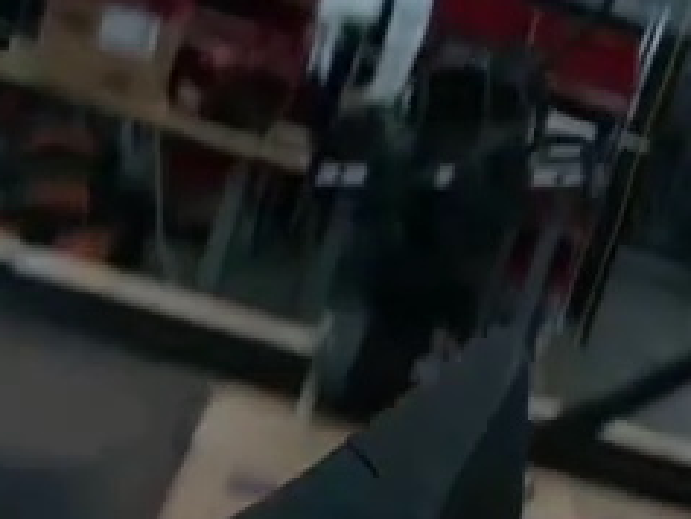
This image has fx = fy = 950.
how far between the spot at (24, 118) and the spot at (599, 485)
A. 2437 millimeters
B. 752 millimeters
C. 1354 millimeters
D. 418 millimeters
A
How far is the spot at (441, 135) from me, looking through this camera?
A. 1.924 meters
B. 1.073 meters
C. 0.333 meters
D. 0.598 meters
D
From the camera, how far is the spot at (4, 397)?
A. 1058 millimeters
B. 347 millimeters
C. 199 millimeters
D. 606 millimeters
D
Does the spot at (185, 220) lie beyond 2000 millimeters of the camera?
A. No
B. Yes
B
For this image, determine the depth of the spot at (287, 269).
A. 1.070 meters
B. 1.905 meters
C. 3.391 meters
C
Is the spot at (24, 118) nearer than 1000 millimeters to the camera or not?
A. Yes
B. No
B
